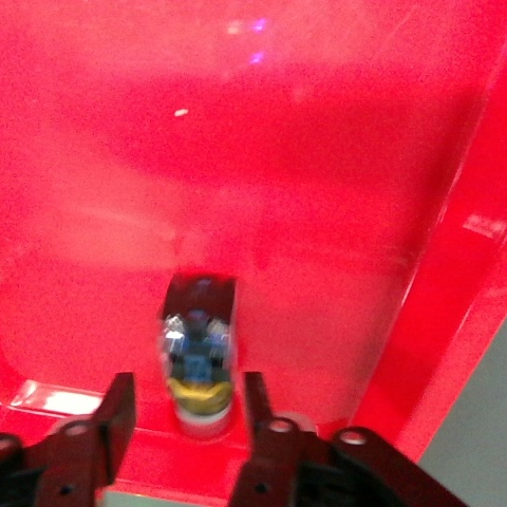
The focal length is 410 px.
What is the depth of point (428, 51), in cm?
12.9
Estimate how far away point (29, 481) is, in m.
0.104
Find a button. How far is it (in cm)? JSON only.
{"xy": [201, 349], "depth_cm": 15.7}
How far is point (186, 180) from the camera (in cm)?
16.1
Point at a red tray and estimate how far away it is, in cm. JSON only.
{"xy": [192, 157], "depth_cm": 15.6}
